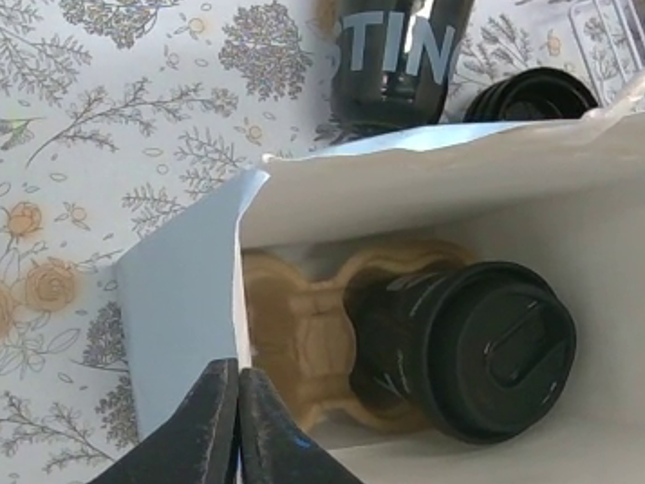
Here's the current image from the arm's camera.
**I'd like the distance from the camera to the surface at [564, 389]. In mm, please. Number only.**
366

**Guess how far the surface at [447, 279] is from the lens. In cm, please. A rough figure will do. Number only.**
34

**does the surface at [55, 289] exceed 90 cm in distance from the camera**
No

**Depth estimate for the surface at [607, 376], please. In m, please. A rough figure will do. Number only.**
0.34

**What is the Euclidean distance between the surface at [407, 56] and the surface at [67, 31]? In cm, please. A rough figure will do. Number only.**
19

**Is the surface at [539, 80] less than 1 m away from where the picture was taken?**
Yes

